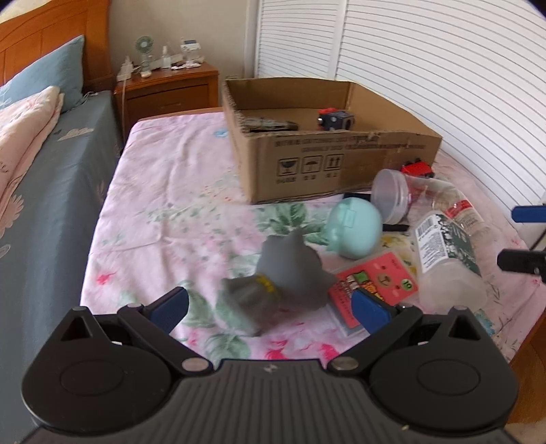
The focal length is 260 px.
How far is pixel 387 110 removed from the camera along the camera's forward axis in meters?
0.35

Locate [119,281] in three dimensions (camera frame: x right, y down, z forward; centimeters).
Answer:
(-12.8, 4.4, 18.5)

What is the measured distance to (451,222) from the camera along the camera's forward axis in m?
0.19

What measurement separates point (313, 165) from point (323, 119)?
0.15 meters

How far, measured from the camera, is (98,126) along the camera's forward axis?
0.63 meters

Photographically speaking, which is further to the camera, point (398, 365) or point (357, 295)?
point (357, 295)

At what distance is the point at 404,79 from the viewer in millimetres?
524

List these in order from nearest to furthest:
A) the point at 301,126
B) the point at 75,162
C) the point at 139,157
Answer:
the point at 139,157, the point at 301,126, the point at 75,162

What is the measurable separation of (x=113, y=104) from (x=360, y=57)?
99.9 centimetres

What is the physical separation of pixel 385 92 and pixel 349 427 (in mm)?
786

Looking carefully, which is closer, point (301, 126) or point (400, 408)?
point (400, 408)

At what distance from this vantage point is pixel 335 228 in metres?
0.21

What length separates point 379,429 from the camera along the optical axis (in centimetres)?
3.6

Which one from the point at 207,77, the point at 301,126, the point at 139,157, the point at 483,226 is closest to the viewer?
the point at 483,226

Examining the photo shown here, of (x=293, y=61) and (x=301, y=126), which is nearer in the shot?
(x=301, y=126)

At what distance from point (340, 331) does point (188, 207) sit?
183 mm

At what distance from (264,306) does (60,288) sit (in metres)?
0.32

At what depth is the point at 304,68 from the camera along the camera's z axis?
93.0 cm

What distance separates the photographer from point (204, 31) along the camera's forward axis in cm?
107.9

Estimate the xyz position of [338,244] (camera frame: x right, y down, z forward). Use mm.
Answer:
(58, 13, 210)

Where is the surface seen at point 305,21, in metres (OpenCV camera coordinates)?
(0.147, -0.874, 0.792)

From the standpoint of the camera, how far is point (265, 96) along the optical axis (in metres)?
0.40

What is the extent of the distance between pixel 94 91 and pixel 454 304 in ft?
4.61
